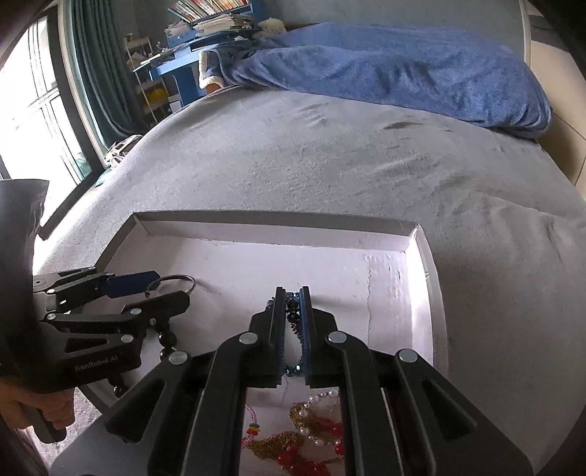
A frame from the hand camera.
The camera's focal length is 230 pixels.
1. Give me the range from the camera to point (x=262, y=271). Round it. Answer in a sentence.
That's 18 centimetres.
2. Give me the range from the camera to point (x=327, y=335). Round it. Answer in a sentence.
That's 8 centimetres.
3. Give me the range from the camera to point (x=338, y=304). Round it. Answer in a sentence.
That's 15 centimetres.
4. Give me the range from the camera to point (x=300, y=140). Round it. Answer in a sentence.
That's 35 centimetres.
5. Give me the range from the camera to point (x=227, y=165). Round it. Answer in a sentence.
That's 33 centimetres.
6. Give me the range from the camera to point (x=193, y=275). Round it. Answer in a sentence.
That's 19 centimetres.
